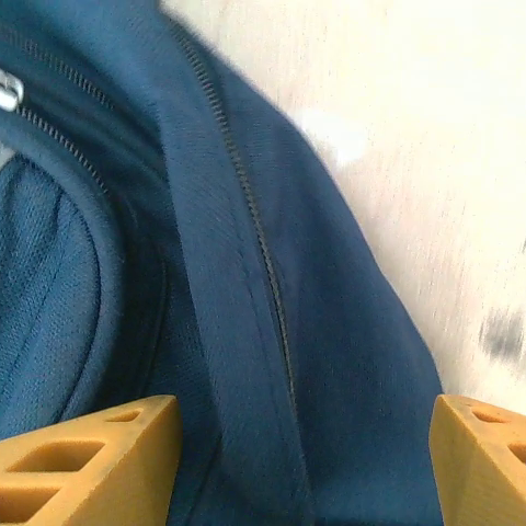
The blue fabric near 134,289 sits 2.0 inches from the gripper's fingertips.
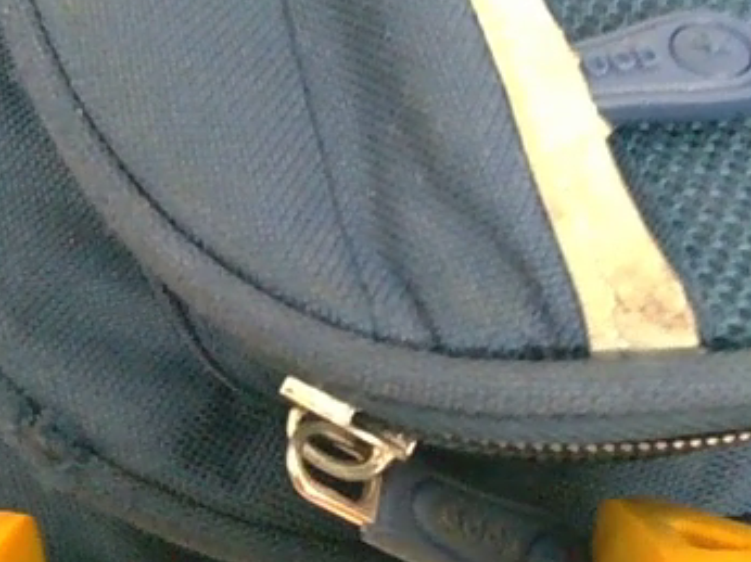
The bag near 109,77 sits 2.1 inches from the gripper's fingertips.
